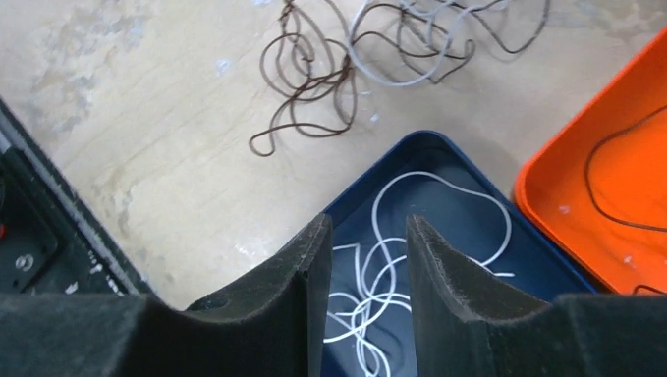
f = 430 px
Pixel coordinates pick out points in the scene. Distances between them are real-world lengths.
> So how far is the point at <319, 184> from the point at <129, 279>? Round it.
Best guess: 19 centimeters.
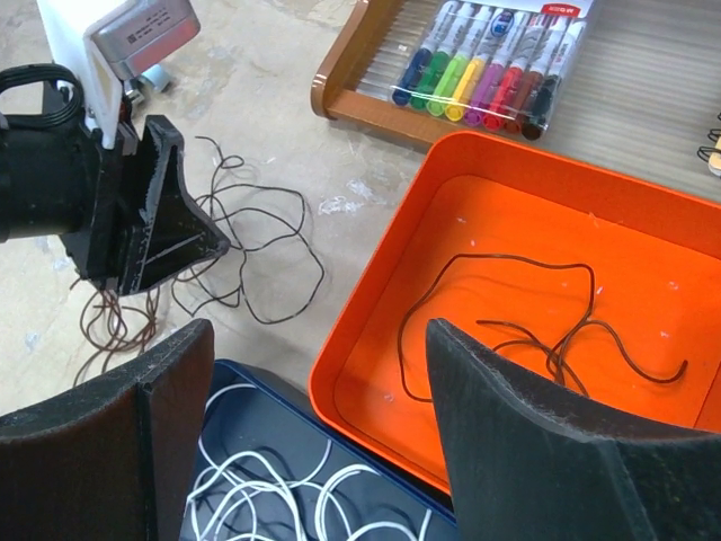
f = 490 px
> So how far is the point at <207, 171> from the point at <492, 379>? Round it.
Best guess: 35 centimeters.
